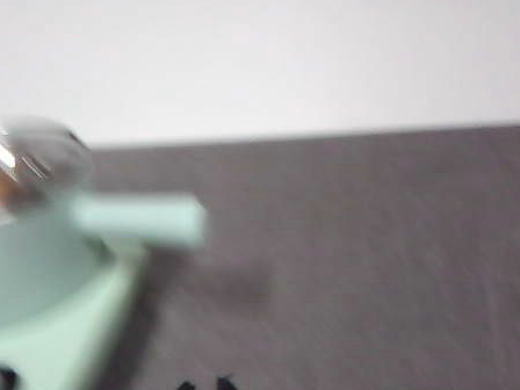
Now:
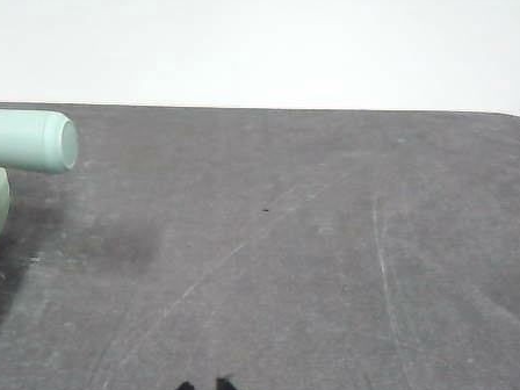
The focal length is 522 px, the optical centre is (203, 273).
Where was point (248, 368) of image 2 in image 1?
out of view
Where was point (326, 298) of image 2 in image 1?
[433, 337]
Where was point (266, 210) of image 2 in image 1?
[375, 246]
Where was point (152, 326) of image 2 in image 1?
[269, 364]
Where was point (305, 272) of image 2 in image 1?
[412, 310]
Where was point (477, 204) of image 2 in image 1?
out of view
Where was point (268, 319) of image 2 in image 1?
[375, 358]
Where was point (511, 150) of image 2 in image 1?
out of view
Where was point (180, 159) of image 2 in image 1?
[291, 197]
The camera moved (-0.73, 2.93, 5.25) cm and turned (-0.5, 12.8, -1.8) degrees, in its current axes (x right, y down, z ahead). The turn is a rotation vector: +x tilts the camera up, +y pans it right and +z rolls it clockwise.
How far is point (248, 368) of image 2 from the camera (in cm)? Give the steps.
In image 1: out of view, so can't triangulate
Depth ≈ 29.6 cm
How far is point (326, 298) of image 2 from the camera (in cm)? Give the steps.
In image 1: (433, 337)
Lens distortion: small
Corrected for the turn = (433, 337) rotated by (0.5, -12.8, 1.8) degrees = (302, 333)
Parallax in y = 333 − 298 = 35 px
Pixels from centre = 333 − 273 = 60 px
Depth = (focal length × move down − pixels from centre × move ahead) ÷ parallax = (522 × 2.93 − 60 × 5.25) ÷ 35 = (1529.46 − 315) ÷ 35 = 1214.46 ÷ 35 = 34.7 cm
